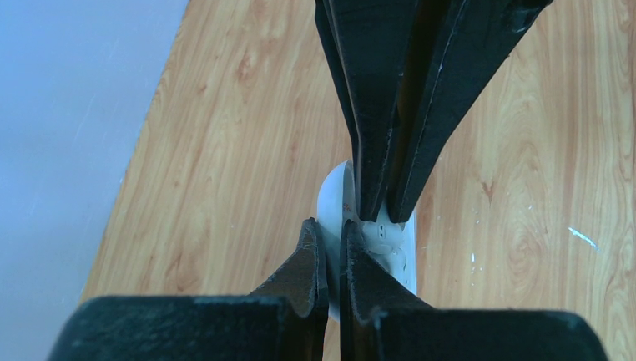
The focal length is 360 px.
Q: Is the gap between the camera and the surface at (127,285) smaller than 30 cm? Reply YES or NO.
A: NO.
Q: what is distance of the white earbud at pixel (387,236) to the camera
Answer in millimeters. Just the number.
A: 137
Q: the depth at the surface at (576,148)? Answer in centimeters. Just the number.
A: 36.5
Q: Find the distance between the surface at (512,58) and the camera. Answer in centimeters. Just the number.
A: 41.8
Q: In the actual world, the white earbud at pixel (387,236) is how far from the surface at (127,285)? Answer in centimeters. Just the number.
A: 46.2
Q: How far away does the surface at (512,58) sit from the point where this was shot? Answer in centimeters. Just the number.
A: 41.8
